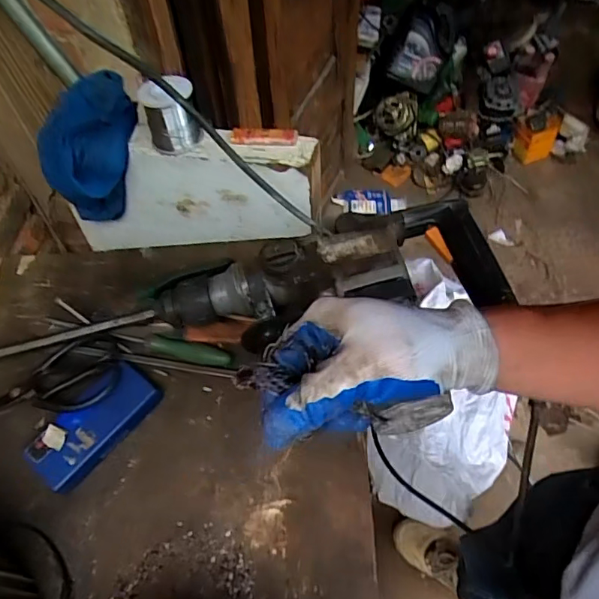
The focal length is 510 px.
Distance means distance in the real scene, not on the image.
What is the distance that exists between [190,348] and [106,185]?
0.211 m

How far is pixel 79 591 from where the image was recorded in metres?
0.457

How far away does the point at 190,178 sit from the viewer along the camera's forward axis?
0.595 meters

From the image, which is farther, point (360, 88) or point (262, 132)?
point (360, 88)

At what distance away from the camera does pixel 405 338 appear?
294mm

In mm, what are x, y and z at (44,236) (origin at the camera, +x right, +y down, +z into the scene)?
(-394, -97, 795)

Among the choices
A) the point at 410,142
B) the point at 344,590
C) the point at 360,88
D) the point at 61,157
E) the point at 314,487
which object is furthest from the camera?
the point at 410,142

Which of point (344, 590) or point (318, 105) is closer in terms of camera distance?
point (344, 590)

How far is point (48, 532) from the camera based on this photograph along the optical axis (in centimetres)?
48.1

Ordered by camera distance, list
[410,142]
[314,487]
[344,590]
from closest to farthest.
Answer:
1. [344,590]
2. [314,487]
3. [410,142]

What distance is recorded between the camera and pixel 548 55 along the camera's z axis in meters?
1.068

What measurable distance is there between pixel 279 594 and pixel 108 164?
47.4 centimetres

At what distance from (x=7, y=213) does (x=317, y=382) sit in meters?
0.613

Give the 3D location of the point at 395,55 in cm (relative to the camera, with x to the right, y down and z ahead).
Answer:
(19.1, -48.7, 102.5)

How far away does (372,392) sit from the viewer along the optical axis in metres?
0.291

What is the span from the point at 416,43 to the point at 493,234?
523 millimetres

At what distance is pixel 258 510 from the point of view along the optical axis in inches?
19.65

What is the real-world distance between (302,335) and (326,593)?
0.931 ft

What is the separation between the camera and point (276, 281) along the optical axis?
546mm

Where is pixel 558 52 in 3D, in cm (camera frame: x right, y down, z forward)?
(54.6, -52.3, 108.7)

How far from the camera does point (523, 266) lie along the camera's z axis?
128.1 cm

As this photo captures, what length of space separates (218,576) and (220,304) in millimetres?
262

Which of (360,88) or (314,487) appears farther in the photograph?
(360,88)
